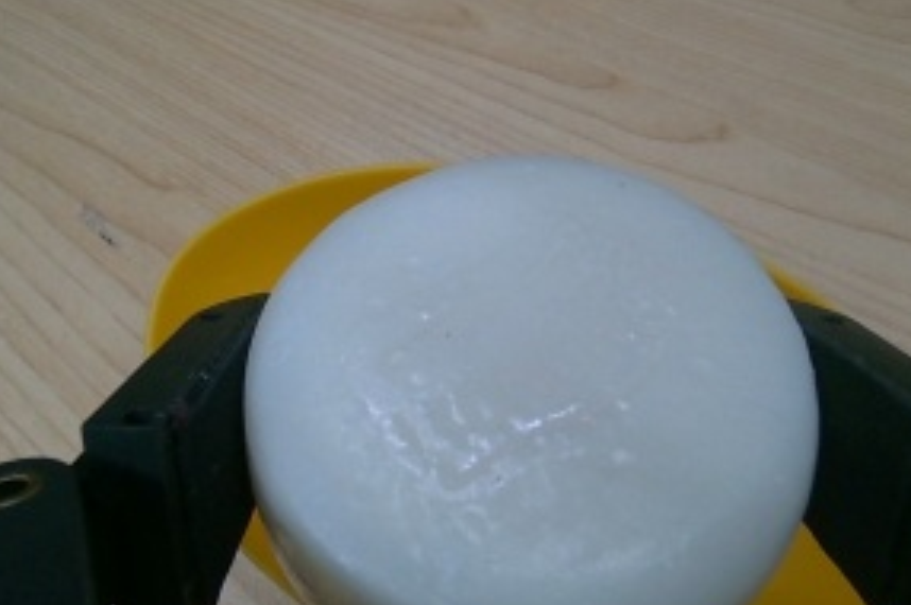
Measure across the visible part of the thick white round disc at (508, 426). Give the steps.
Actual span ~ 6.0 cm
Edge pixels: (250, 426), (813, 426)
Apparent span = 813 - 250 = 563 px
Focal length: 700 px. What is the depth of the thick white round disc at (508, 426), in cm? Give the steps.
Distance = focal length * actual span / apparent span = 700 * 6.0 / 563 = 7.5 cm
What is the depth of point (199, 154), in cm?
19.6
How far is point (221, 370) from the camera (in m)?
0.078
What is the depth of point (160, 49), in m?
0.215
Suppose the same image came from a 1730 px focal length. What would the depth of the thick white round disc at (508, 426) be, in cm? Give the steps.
Distance = focal length * actual span / apparent span = 1730 * 6.0 / 563 = 18.4 cm
